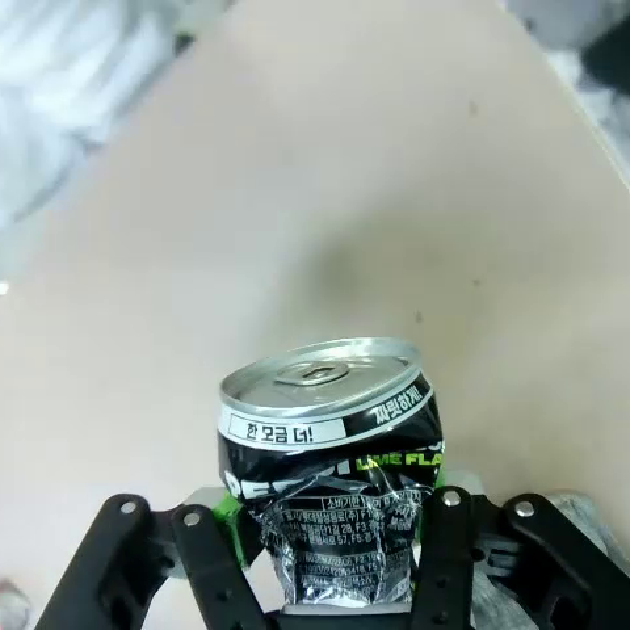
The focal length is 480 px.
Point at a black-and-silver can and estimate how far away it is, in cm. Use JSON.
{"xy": [330, 429], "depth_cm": 10.8}
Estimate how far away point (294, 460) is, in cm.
10.8
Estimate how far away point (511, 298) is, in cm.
22.9
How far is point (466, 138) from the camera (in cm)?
21.1
